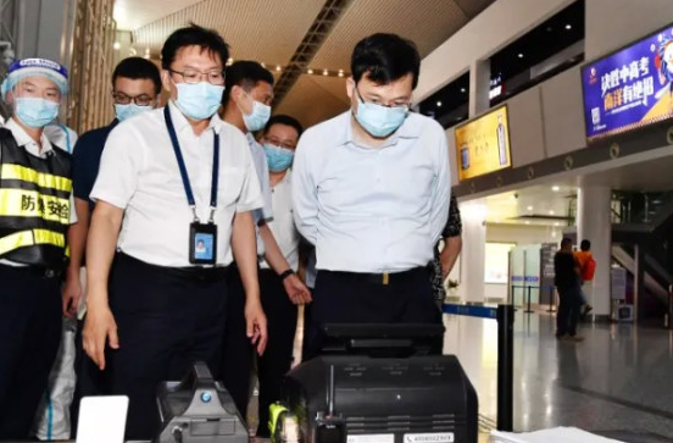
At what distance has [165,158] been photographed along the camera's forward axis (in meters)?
2.05

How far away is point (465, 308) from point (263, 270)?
108cm

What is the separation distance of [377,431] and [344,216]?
98 centimetres

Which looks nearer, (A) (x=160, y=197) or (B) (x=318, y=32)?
(A) (x=160, y=197)

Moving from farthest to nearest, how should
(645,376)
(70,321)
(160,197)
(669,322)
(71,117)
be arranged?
(669,322), (71,117), (645,376), (70,321), (160,197)

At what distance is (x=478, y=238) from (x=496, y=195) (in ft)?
8.92

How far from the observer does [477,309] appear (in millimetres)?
3671

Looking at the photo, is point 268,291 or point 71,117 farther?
point 71,117

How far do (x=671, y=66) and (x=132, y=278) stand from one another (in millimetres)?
7870

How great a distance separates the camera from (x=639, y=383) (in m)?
6.09

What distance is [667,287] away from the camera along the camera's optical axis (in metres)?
17.3

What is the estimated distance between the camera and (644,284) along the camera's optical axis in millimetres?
16965

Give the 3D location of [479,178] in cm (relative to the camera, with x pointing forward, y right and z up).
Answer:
(1511, 273, 81)

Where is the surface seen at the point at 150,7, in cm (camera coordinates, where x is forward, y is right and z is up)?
(1646, -377, 435)

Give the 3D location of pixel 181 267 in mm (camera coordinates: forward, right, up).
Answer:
(1982, -377, -112)

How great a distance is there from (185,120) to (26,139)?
2.35 ft

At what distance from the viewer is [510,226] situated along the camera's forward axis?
25411mm

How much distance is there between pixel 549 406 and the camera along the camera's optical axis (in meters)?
4.88

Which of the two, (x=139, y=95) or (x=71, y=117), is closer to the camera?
(x=139, y=95)

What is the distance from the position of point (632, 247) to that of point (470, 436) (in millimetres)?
16280

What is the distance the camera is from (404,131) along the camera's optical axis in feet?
7.19

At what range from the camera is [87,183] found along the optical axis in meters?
2.86

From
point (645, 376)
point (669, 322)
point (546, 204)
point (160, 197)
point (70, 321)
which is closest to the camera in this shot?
point (160, 197)
